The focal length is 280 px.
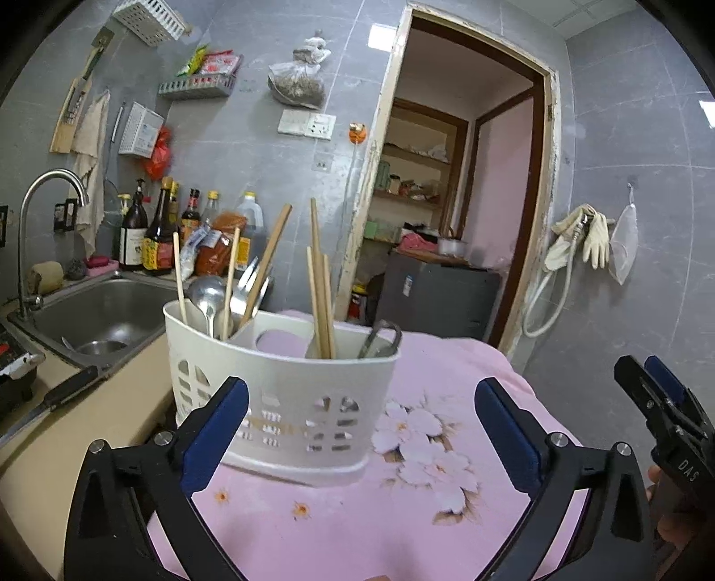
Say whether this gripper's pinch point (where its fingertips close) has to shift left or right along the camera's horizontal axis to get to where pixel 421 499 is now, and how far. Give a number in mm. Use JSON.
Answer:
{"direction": "right", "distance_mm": 55}

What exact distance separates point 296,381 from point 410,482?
152mm

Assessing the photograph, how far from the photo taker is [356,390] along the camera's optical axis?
6.99 inches

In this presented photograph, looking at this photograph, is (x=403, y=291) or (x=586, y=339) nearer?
(x=586, y=339)

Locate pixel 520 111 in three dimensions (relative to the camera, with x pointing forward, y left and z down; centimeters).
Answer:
(116.2, -99.5, -116.5)

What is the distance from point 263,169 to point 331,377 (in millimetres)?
779

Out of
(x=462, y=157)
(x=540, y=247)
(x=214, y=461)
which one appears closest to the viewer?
(x=214, y=461)

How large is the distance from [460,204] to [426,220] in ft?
1.083

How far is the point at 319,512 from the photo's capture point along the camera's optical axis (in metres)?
0.166

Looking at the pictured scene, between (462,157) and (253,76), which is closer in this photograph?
(253,76)

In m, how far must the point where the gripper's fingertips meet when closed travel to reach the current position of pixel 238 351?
0.080

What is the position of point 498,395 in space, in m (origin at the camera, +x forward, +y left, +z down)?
(0.091, -0.053, 0.036)

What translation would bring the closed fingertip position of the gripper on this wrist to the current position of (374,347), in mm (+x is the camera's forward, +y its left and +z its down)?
(89, -13, 3)

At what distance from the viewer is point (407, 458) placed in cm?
24.1

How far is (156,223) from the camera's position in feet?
1.841

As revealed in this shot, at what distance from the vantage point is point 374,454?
244 mm

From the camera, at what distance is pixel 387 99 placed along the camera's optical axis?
28.31 inches

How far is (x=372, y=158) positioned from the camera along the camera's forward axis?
0.773 meters

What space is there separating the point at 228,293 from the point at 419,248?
1730 mm

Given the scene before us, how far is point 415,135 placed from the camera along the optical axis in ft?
6.452

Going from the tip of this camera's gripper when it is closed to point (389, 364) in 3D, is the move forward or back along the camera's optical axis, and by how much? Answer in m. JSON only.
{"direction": "forward", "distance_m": 0.052}

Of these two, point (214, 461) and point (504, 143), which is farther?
point (504, 143)

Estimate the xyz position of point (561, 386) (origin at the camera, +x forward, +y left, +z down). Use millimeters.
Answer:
(787, -758, 320)

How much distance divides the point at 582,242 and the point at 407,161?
166.1 cm

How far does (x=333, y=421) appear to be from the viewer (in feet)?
0.589

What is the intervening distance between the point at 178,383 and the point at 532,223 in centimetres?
120.0

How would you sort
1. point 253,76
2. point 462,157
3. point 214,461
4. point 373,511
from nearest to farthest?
point 214,461
point 373,511
point 253,76
point 462,157
